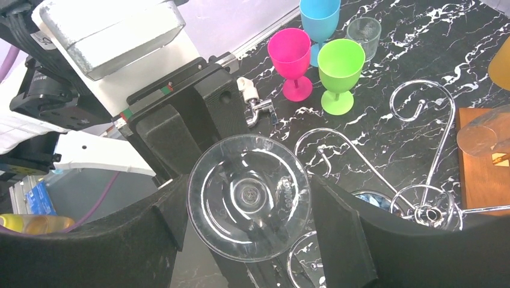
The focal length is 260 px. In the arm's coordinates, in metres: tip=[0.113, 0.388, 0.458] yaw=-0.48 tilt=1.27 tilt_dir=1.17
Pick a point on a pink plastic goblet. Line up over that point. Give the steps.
Pink plastic goblet: at (289, 44)
Where the gripper would land: (252, 179)
Offset right in the image ≈ 0.006 m
Offset up in the image ≈ 0.353 m
Image right, in the arm's axes = (cos(yaw), sin(yaw)) = (cos(-0.48), sin(-0.48)) = (0.887, -0.462)
Image up, in the arm's axes = (-sin(yaw), cos(yaw)) = (0.462, 0.887)
Move = offset right * image right + offset up * image up = 0.006 * (0.887, -0.462) + 0.353 * (0.462, 0.887) = (0.168, 0.310) m
Target = tip + move = (0.113, 0.388) + (0.168, 0.310) = (0.281, 0.698) m
Distance to move = sqrt(0.168^2 + 0.310^2) = 0.353 m
Lined up before the move (within 0.02 m)? 0.353 >= 0.02, so no
